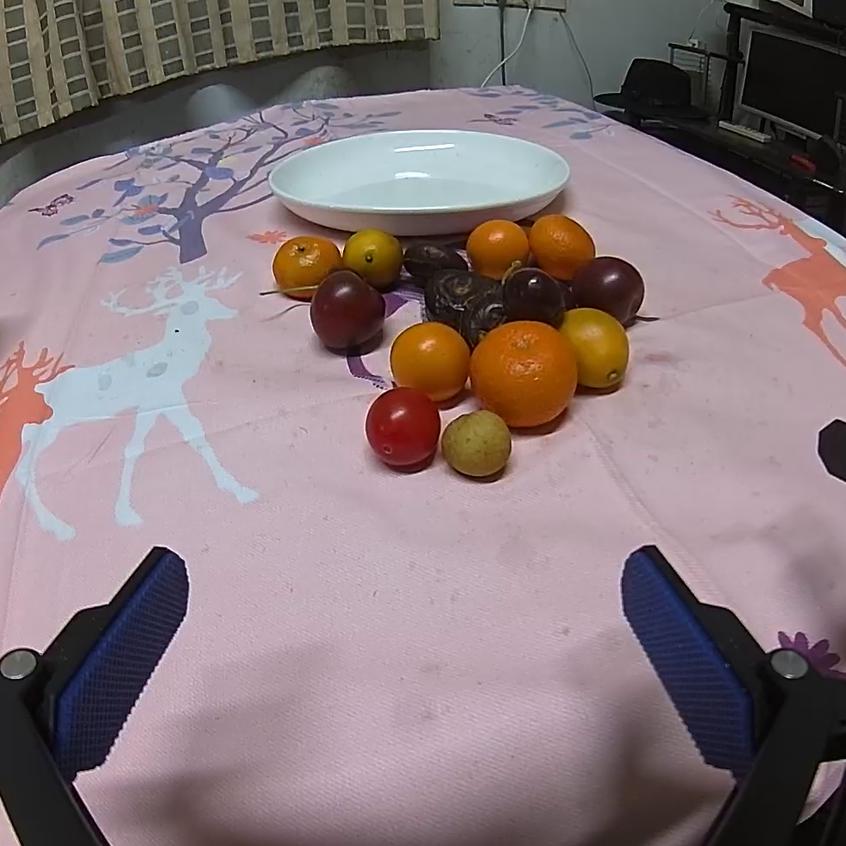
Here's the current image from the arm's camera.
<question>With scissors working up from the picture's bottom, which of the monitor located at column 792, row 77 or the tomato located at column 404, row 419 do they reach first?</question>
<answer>the tomato</answer>
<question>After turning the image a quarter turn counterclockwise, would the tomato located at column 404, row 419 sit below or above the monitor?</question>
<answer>below</answer>
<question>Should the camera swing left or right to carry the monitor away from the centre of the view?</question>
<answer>left</answer>
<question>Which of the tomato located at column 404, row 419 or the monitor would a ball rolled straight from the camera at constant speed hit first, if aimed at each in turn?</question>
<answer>the tomato</answer>
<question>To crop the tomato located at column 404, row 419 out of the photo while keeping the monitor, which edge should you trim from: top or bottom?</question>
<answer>bottom</answer>
